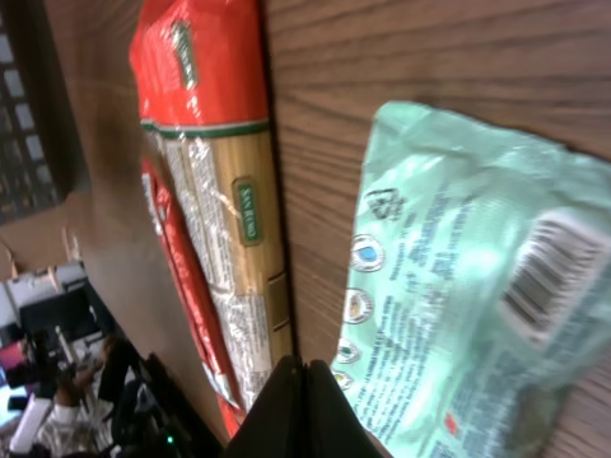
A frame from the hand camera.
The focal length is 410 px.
Q1. If I'm looking through this camera, how far away is the point at [159, 415]?
A1. 48.3 centimeters

Q2. Compare the depth of the point at [444, 318] and the point at [309, 304]. Which is farther?
A2. The point at [309, 304]

Q3. I'd like the distance from the camera to the point at [218, 145].
A3. 17.9 centimeters

Q4. I'd like to know the distance between the point at [159, 415] and the point at [444, 318].
A4. 46.5 centimeters

Q5. Okay, how far behind the point at [416, 62] does the point at [281, 178] sit?
A5. 7.3 centimeters

Q6. Calculate the distance from the point at [218, 145] to the point at [416, 62].
A6. 9.1 centimeters

